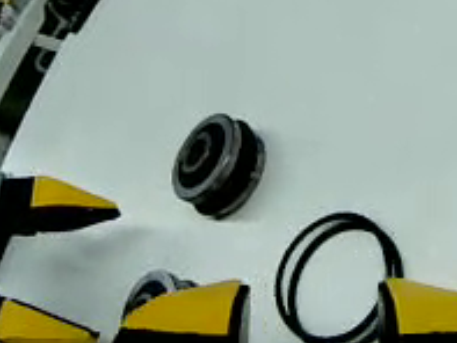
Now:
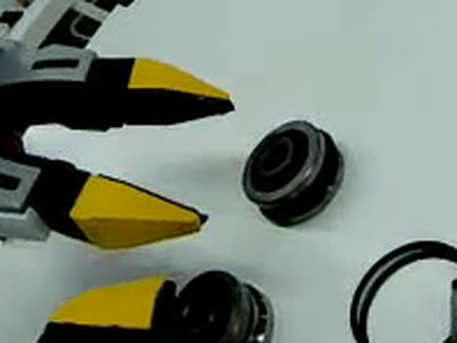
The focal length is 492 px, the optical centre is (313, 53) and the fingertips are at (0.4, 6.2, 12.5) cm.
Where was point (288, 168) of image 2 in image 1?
[208, 161]
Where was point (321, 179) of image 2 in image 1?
[240, 167]
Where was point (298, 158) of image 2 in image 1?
[215, 149]
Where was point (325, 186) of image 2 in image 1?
[248, 173]
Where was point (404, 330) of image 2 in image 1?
[331, 306]
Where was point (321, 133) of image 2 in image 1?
[237, 123]
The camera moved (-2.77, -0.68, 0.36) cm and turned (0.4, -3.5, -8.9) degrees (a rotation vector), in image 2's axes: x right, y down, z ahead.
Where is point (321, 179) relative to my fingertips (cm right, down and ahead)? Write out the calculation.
Same point in image 1: (240, 167)
Lens distortion: small
With the camera's turn undone = (240, 167) rotated by (-0.4, 3.5, 8.9) degrees = (253, 159)
Shift in x = 253 − 321 = -68 px
Pixels from centre = 253 − 313 = -60 px
Depth = (focal length × move right − pixels from centre × move ahead) ÷ shift = (492 × (-2.77) − (-60) × 0.36) ÷ (-68) = (-1362.84 − (-21.6)) ÷ (-68) = -1341.24 ÷ (-68) = 19.7 cm
Right of the camera ≈ 0.3 cm
Down from the camera ≈ 5.2 cm
From the fingertips = (right, down, depth) − fingertips = (0.3, 5.2, 19.7) − (0.4, 6.2, 12.5) = (-0.1, -1.0, 7.2) cm
Between the fingers? no
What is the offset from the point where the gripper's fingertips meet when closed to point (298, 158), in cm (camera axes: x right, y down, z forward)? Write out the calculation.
Same point in image 1: (215, 149)
Lens distortion: small
With the camera's turn undone = (215, 149) rotated by (-0.4, 3.5, 8.9) degrees = (232, 138)
Shift in x = 232 − 298 = -66 px
Pixels from centre = 232 − 313 = -81 px
Depth = (focal length × move right − pixels from centre × move ahead) ÷ shift = (492 × (-2.77) − (-81) × 0.36) ÷ (-66) = (-1362.84 − (-29.16)) ÷ (-66) = -1333.68 ÷ (-66) = 20.2 cm
Right of the camera = (x − centre x) × depth ÷ focal length = (298 − 313) × 20.2 ÷ 492 = -0.6 cm
Down from the camera = (y − centre y) × depth ÷ focal length = (158 − 53) × 20.2 ÷ 492 = 4.3 cm
From the fingertips = (right, down, depth) − fingertips = (-0.6, 4.3, 20.2) − (0.4, 6.2, 12.5) = (-1.0, -1.9, 7.7) cm
Between the fingers? no
